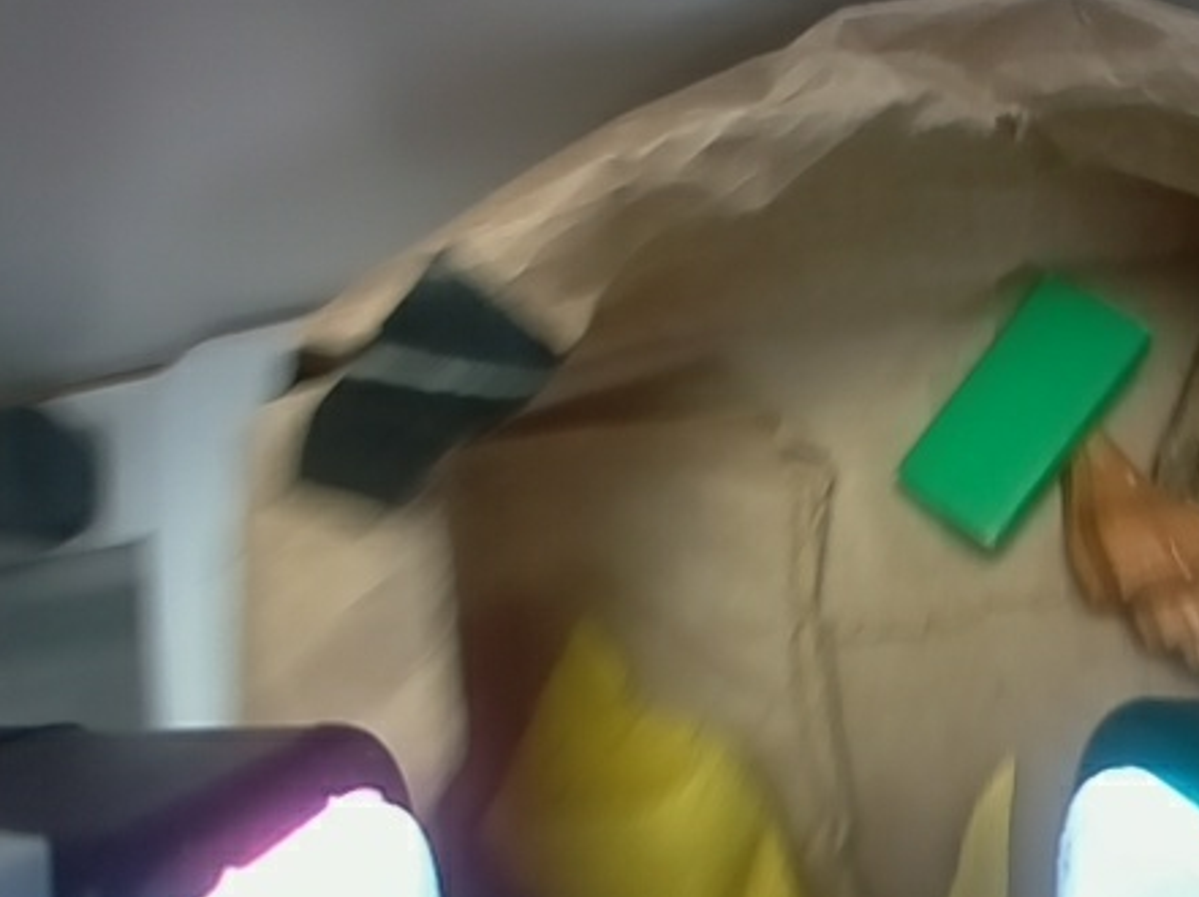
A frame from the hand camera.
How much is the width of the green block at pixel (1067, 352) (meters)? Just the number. 0.029
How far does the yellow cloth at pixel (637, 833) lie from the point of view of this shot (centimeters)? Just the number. 16.8
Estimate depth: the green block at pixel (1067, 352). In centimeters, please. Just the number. 20.3
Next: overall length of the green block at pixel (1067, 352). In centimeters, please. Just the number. 6.2
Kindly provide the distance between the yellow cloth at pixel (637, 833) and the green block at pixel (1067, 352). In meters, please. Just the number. 0.139
